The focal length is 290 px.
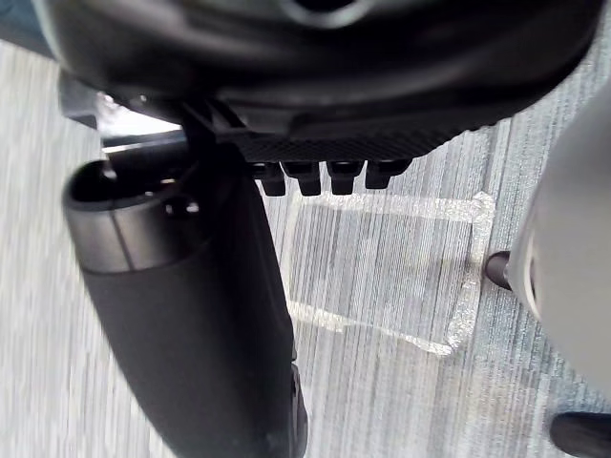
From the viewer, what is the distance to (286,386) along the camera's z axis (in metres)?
0.067

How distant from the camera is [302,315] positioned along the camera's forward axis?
0.670 meters

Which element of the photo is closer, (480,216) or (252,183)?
(252,183)

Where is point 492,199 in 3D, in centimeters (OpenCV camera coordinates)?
(31.2, -5.7, 49.5)

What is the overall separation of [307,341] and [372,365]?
0.155 m

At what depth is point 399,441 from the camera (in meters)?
0.560

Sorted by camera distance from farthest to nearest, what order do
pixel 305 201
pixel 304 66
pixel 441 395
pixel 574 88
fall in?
pixel 305 201 > pixel 441 395 > pixel 574 88 > pixel 304 66

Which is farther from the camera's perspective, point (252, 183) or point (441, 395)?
point (441, 395)

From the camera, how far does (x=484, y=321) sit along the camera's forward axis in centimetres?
50.0

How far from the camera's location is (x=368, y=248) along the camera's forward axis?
1.951 feet

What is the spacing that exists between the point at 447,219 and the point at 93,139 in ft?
4.023

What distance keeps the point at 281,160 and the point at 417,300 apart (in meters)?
0.544

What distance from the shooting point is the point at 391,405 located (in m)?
0.568

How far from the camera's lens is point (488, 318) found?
498 mm

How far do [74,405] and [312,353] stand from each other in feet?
3.599

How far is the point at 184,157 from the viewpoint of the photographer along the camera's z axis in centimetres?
5.0

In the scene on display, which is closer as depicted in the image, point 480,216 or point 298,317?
point 480,216

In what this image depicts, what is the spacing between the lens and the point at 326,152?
0.066 m

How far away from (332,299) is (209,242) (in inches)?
23.86

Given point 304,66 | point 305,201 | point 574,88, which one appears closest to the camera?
point 304,66

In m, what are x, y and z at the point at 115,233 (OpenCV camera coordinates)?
(-0.029, 0.000, 0.042)

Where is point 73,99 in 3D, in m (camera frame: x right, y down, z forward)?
(-0.039, -0.022, 0.045)

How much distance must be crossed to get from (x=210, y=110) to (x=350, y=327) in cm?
61.3
